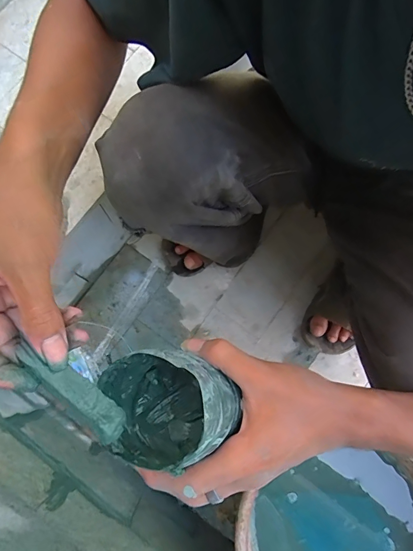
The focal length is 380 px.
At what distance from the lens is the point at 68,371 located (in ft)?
0.72

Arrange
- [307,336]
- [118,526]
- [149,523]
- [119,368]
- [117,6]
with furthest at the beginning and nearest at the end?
1. [307,336]
2. [149,523]
3. [118,526]
4. [117,6]
5. [119,368]

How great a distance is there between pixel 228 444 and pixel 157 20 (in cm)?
31.5

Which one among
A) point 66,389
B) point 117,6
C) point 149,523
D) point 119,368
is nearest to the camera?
point 66,389

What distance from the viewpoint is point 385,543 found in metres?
0.52

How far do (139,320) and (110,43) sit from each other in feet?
1.47

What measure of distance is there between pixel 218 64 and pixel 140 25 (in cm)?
7.0

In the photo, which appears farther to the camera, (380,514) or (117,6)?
(380,514)

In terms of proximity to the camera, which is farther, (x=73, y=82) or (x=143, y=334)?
(x=143, y=334)

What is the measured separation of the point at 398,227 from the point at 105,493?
493 millimetres

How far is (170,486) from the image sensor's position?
23.8 cm

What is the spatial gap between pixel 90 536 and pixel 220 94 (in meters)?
0.47

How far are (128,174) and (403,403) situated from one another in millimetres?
261

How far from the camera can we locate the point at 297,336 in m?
0.69

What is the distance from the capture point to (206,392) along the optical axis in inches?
8.73

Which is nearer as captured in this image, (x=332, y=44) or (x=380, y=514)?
(x=332, y=44)

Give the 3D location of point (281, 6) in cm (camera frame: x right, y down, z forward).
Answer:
(4.5, -16.2, 22.7)

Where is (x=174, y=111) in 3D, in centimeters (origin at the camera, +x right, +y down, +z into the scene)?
(-2.4, -12.5, 28.6)

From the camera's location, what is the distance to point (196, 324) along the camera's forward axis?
26.99 inches

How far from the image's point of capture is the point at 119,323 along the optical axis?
0.67 metres

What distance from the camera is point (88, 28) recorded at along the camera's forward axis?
1.054 ft

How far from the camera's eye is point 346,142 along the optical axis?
0.31m

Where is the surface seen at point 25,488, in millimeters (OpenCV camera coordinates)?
(-196, 230, 408)
